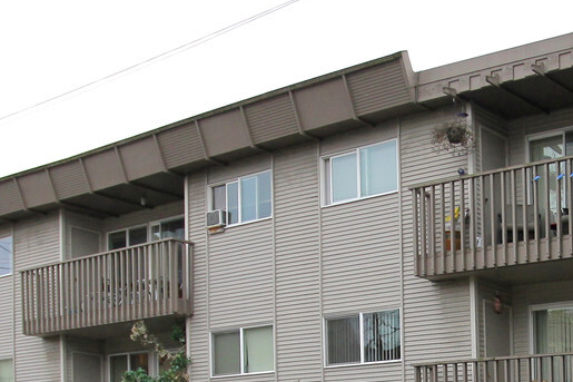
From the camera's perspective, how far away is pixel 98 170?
24.2 metres

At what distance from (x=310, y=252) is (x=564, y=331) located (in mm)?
5083

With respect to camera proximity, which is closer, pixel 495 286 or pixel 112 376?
pixel 495 286

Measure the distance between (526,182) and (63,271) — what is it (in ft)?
39.1

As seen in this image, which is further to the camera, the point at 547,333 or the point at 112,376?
the point at 112,376

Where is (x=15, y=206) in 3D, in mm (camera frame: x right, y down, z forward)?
(-6133, 380, 26653)

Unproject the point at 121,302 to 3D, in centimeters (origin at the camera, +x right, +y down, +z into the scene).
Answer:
(-328, 225, 2312)

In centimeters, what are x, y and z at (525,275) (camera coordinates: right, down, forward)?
(366, 129, 1695)

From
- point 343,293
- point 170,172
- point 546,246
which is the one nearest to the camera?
point 546,246

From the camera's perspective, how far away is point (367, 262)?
18.9 metres

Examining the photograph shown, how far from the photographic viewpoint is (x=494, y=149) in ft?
58.9

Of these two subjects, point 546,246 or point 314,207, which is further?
point 314,207

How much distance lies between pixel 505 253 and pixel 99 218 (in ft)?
41.9

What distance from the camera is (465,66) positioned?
17.5m

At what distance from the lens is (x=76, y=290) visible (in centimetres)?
2424

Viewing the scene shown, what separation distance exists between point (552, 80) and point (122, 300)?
10519 millimetres

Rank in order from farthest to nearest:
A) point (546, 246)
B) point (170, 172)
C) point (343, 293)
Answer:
point (170, 172) → point (343, 293) → point (546, 246)

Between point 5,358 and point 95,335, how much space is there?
3.02m

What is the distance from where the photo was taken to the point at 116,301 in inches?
915

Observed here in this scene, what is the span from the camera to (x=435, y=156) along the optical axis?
59.1 feet

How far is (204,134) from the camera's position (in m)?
21.7

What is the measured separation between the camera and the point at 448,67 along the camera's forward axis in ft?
58.2

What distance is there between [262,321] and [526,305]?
17.5ft
